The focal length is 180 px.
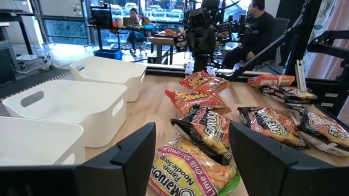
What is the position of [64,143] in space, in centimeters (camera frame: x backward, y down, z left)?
(-27.5, 6.9, 17.5)

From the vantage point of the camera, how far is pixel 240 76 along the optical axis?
0.75 m

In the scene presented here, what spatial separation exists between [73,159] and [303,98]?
0.61 meters

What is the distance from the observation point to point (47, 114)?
411 millimetres

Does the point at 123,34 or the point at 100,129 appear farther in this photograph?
the point at 123,34

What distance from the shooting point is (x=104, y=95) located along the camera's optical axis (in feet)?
1.40

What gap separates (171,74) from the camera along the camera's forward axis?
0.77 meters

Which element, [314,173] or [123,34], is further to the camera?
[123,34]

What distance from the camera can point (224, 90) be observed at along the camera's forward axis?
0.65 meters

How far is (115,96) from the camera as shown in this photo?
1.388ft

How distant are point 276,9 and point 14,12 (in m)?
4.09

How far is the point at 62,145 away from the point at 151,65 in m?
0.63

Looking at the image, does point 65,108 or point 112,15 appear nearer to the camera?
point 65,108

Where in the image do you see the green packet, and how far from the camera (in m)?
(185, 171), 0.249 m

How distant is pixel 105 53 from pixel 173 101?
2.89 meters

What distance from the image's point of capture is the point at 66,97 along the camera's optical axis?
1.443 ft

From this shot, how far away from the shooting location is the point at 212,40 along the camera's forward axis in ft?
1.78

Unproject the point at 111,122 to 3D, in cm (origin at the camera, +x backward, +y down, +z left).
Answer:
(-34.9, 4.4, 12.7)
